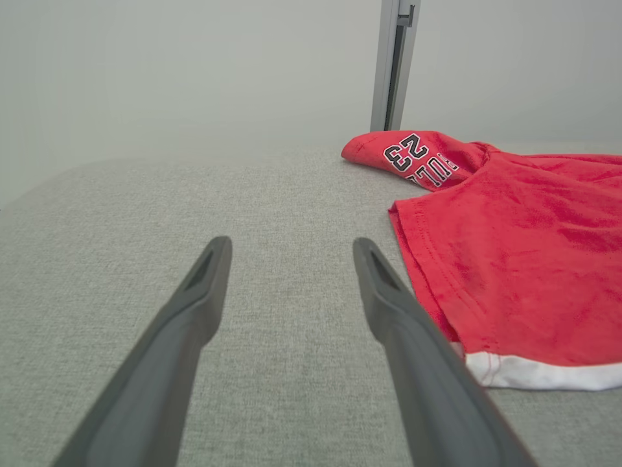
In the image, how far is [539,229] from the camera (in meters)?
0.225

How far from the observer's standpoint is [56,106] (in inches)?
25.30

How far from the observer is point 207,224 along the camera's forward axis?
0.266 meters

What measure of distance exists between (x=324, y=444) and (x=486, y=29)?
70.4 cm

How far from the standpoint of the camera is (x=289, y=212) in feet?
0.902

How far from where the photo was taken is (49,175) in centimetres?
74.9

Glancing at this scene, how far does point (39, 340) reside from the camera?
184 millimetres

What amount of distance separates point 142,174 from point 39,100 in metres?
0.516

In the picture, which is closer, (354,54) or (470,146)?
(470,146)

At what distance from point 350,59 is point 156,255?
53.7 cm

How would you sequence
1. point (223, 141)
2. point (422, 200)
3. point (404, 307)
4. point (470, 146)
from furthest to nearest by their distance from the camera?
point (223, 141) > point (470, 146) > point (422, 200) > point (404, 307)

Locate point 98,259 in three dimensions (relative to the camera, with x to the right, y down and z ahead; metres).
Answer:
(-0.166, 0.021, 0.239)

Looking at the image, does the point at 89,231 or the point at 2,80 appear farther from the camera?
the point at 2,80

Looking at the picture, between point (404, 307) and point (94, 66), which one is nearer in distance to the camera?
point (404, 307)

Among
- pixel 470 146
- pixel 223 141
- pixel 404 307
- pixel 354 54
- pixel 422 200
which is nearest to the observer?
pixel 404 307

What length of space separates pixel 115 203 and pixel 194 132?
0.425 m

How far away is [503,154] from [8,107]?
36.97 inches

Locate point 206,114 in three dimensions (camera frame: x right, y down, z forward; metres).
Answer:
(-0.223, -0.254, 0.656)

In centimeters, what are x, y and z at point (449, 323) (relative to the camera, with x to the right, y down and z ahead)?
(7.4, 4.8, 17.0)

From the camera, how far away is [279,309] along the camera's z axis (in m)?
0.195

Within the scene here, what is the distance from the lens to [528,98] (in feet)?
2.072

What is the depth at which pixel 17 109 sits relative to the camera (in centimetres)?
64.6

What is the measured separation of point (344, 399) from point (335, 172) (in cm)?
23.5
